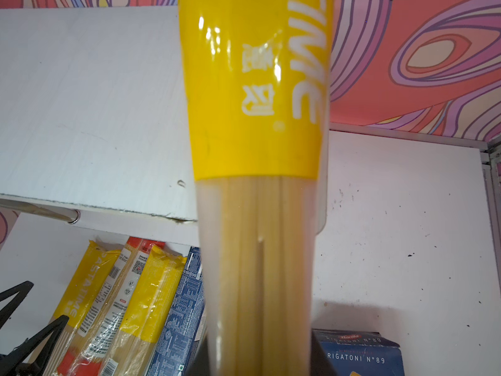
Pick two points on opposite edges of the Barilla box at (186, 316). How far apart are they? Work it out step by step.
Real span ≈ 6.4 cm
Edges: (169, 310), (200, 321)
Span in pixels = √((200 − 169)² + (321 − 310)²) = 33 px
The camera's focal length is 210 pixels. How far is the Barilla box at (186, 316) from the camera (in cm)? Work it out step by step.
Depth = focal length × real span ÷ span in pixels = 210 × 6.4 ÷ 33 = 40.7 cm
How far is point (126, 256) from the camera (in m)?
0.46
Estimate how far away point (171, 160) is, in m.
0.15
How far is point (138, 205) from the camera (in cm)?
14.4
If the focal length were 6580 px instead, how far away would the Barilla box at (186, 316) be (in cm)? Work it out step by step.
Depth = focal length × real span ÷ span in pixels = 6580 × 6.4 ÷ 33 = 1276.1 cm
